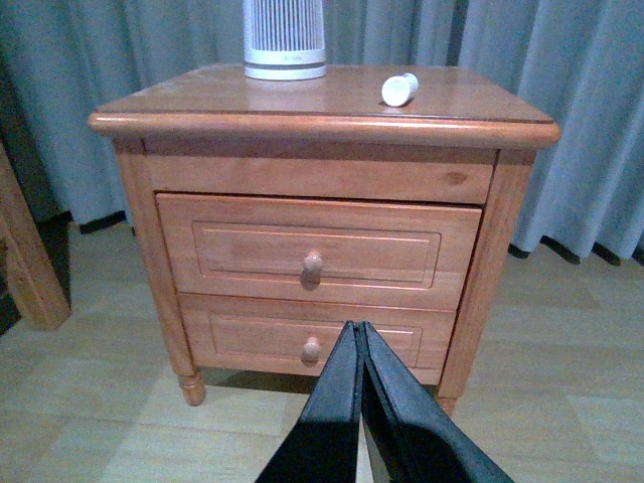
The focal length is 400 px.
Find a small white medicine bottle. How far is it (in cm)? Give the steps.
Position in the image: (398, 88)
Edges: (393, 77), (406, 102)
Span in pixels = √((406 − 393)² + (102 − 77)²) = 28 px
Physical span ≈ 3.0 cm
Distance = focal length × physical span / span in pixels = 400 × 3.0 / 28 = 42.9 cm
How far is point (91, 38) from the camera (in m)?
0.965
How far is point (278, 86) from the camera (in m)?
0.549
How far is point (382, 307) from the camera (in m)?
0.533
